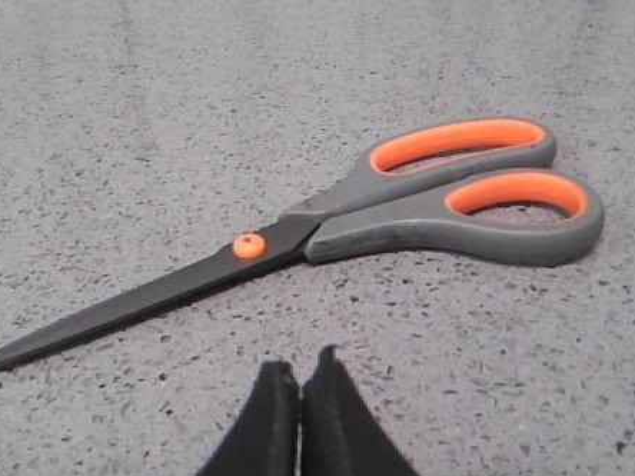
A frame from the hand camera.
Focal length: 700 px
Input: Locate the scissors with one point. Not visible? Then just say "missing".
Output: (316,233)
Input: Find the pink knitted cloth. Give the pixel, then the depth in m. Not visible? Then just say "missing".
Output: missing
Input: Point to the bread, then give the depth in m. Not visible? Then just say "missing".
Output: missing
